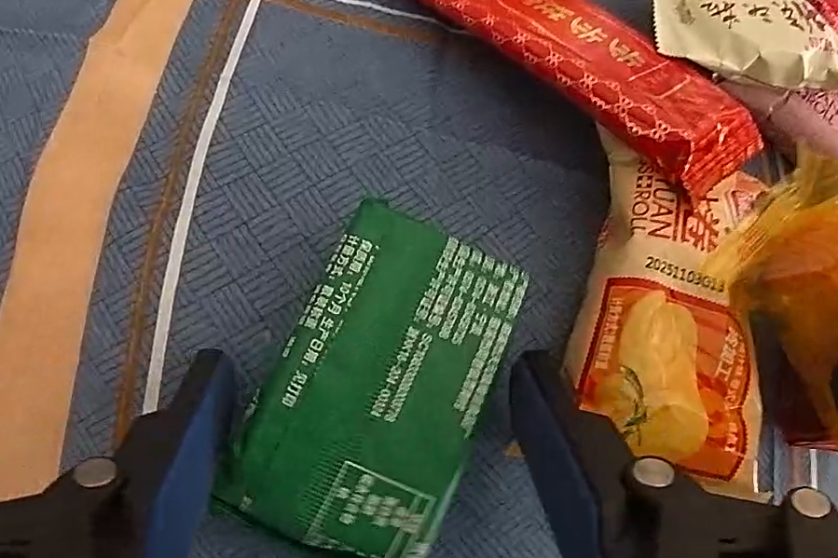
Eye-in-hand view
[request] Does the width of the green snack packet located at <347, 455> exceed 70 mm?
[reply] no
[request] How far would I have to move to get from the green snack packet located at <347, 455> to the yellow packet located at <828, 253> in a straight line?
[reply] They're about 115 mm apart.
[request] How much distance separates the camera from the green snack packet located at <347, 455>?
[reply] About 100 mm.
